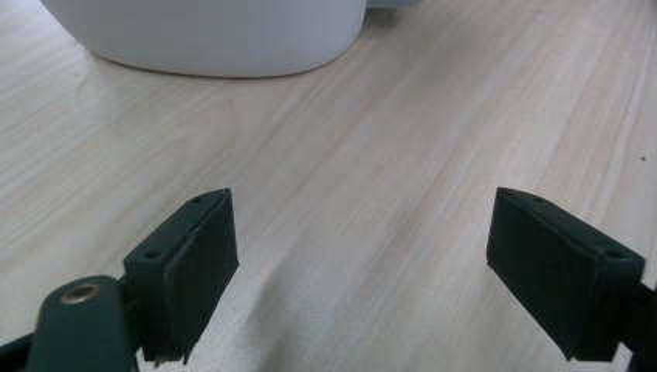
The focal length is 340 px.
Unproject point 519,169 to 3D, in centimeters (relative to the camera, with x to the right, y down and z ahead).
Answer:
(8.7, -0.8, 15.3)

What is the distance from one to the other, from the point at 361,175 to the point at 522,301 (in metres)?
0.083

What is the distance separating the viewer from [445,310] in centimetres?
12.2

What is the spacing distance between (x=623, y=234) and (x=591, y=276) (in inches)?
4.01

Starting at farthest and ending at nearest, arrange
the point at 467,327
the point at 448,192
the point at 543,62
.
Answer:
1. the point at 543,62
2. the point at 448,192
3. the point at 467,327

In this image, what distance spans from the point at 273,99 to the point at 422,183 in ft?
0.285

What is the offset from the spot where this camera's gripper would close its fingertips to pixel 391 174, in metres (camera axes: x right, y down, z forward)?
(0.019, -0.013, 0.039)

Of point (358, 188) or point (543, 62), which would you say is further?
point (543, 62)

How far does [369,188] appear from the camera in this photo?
0.489 feet

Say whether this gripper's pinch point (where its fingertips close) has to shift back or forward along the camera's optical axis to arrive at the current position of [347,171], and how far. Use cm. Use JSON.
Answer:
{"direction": "forward", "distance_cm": 4.0}

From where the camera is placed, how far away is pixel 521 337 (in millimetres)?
117

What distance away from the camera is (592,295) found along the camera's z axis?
0.208 feet

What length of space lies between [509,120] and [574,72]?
56 millimetres

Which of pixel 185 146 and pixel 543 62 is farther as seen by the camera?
pixel 543 62

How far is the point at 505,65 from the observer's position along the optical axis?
0.187 metres

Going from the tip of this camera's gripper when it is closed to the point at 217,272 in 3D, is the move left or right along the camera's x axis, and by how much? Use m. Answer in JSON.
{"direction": "left", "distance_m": 0.038}

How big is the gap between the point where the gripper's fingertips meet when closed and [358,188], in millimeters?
36

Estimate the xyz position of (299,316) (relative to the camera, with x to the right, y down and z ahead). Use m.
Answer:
(-0.011, 0.047, 0.122)

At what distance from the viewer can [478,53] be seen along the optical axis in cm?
19.3

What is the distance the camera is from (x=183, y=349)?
69 mm

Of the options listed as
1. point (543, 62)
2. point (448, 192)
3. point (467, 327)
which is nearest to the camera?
point (467, 327)

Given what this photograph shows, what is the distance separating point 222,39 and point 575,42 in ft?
0.657

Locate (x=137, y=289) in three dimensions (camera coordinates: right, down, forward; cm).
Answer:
(-3.7, 2.0, 6.4)

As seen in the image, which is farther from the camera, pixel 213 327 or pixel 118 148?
pixel 118 148

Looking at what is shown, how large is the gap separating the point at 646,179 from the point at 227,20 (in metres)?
0.202

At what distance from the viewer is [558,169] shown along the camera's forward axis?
15.2cm

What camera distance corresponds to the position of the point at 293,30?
160mm
